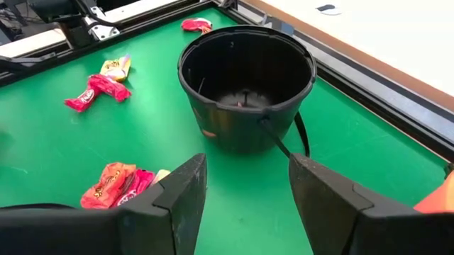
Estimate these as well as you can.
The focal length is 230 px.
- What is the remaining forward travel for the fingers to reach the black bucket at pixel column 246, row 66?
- 30.7 cm
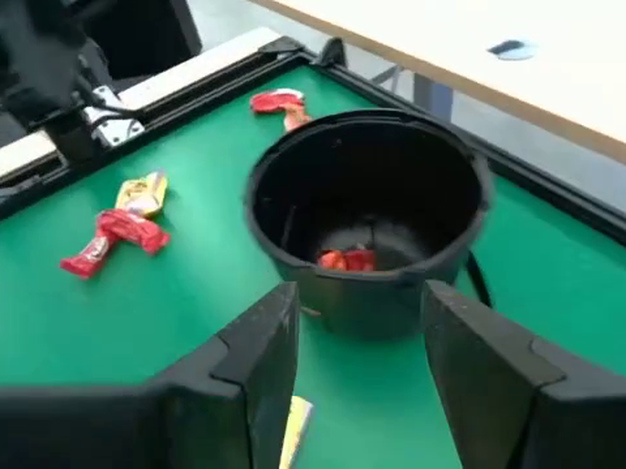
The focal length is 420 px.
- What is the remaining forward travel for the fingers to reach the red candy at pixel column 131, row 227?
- 34.9 cm
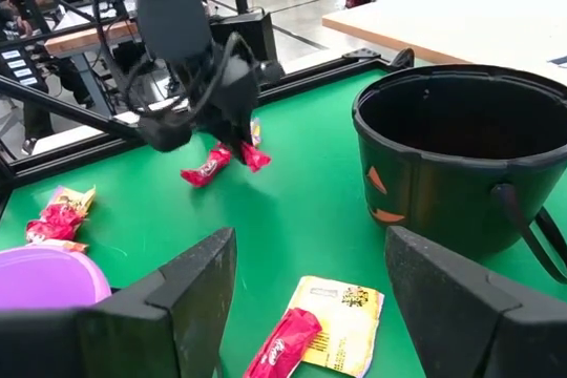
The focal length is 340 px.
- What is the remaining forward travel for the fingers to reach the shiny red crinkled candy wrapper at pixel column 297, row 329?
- 11.8 cm
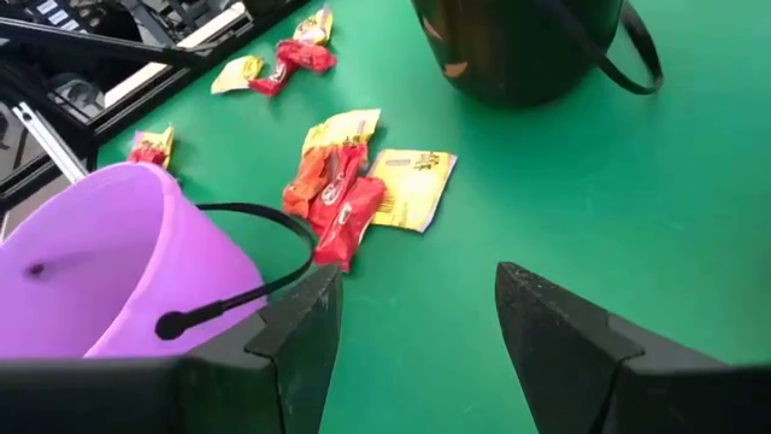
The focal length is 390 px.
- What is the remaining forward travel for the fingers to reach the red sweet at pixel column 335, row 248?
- 19.0 cm
